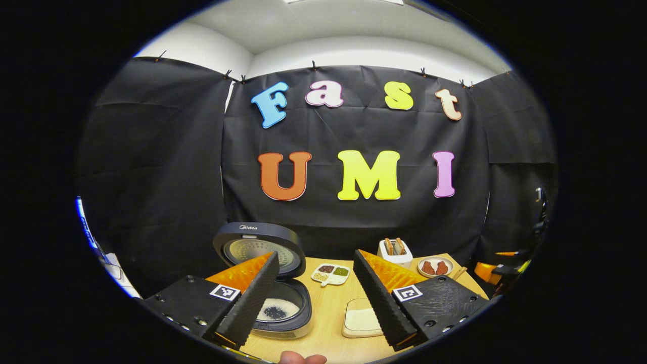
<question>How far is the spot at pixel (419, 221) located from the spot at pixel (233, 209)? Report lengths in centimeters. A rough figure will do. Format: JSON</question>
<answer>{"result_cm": 112}</answer>
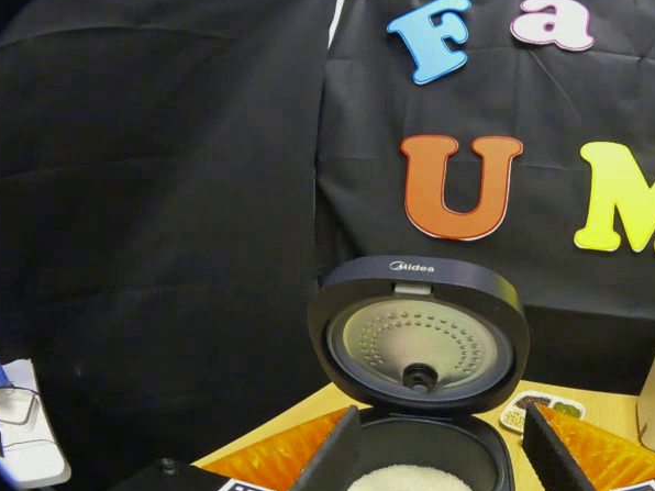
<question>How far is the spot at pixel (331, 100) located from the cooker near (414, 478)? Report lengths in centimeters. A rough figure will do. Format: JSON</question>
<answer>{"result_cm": 105}</answer>
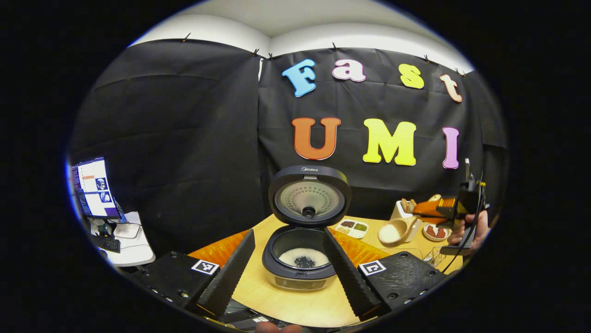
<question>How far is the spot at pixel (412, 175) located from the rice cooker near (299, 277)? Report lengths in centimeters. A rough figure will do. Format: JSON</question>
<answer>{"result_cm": 85}</answer>
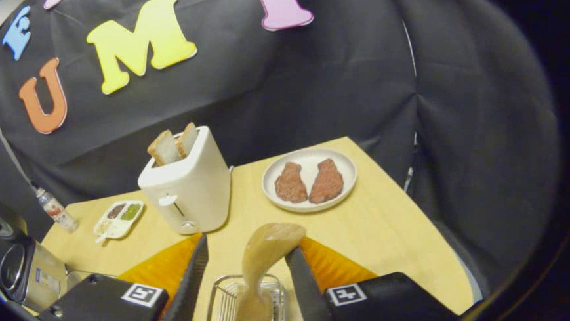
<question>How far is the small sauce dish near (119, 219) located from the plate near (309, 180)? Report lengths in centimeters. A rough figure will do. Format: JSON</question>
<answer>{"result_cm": 52}</answer>
